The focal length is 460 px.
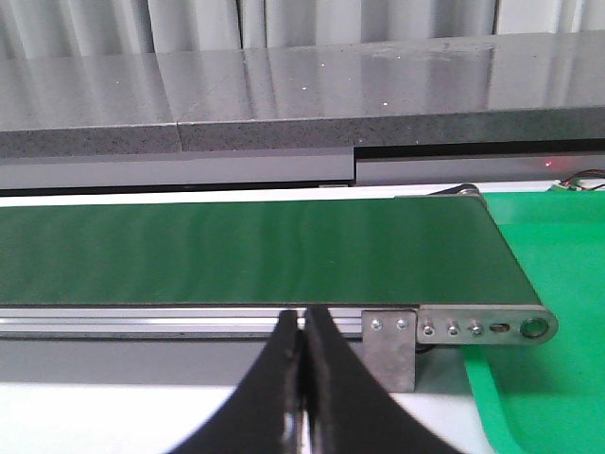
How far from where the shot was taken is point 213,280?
1.067 ft

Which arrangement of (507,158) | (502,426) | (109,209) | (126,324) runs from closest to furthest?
(502,426) < (126,324) < (109,209) < (507,158)

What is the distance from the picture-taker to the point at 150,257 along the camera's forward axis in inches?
14.03

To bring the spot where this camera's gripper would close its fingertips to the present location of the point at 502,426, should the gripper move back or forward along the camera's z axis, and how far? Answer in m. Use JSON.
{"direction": "forward", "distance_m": 0.137}

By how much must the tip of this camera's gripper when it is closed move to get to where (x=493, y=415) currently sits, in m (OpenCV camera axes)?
(0.104, 0.078, 0.143)

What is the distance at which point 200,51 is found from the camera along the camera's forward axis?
1.082 m

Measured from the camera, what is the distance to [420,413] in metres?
0.303

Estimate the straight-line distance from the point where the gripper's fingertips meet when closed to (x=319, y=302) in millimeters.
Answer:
183

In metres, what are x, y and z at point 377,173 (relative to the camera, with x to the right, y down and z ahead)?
(0.102, -0.055, 0.607)

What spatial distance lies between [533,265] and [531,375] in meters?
0.138

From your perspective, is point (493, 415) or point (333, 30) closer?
point (493, 415)

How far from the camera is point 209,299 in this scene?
0.306 meters

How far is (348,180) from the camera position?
61.4cm

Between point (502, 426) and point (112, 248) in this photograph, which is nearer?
point (502, 426)

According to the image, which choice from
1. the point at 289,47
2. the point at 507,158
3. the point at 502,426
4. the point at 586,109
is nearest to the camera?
the point at 502,426

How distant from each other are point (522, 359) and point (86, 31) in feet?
3.892

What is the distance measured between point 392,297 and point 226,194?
36.2cm

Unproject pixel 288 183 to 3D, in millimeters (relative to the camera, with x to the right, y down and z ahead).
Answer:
(-14, -43, 619)

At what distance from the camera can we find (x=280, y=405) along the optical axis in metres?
0.073

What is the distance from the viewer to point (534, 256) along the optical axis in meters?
0.440

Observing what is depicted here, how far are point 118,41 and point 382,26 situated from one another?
644 mm

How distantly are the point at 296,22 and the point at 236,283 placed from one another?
0.932 metres

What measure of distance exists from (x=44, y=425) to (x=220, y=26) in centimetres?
98.6

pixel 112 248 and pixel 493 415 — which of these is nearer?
pixel 493 415

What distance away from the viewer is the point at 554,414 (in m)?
0.291

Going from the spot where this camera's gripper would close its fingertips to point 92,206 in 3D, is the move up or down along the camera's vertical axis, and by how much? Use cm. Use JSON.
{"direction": "up", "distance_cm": 4.1}

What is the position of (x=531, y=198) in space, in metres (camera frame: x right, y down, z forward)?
(0.240, -0.018, 0.484)
